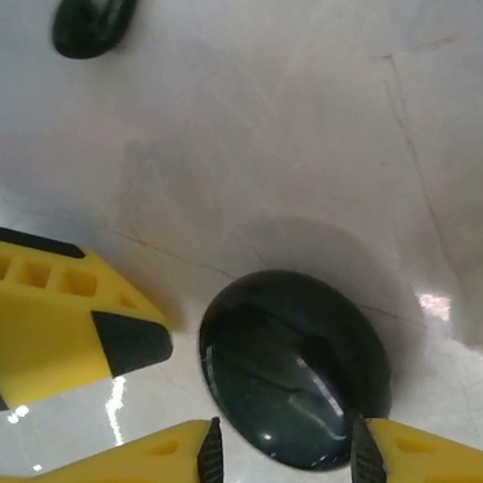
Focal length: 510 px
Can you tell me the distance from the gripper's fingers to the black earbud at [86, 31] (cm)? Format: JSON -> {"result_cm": 10.4}
